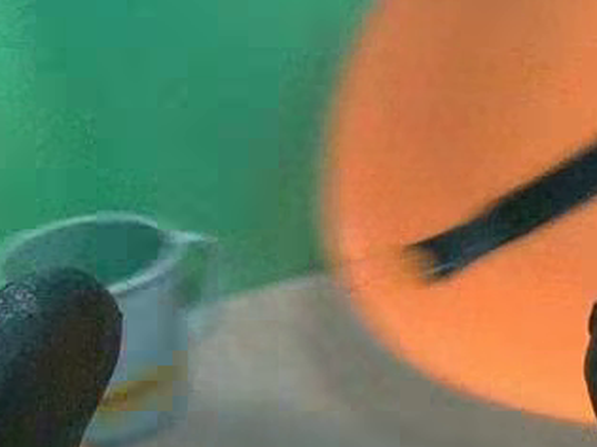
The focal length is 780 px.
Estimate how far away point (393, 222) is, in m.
0.273
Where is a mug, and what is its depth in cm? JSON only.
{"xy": [158, 269], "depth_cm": 33.0}
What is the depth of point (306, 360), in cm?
40.7
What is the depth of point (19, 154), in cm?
39.0
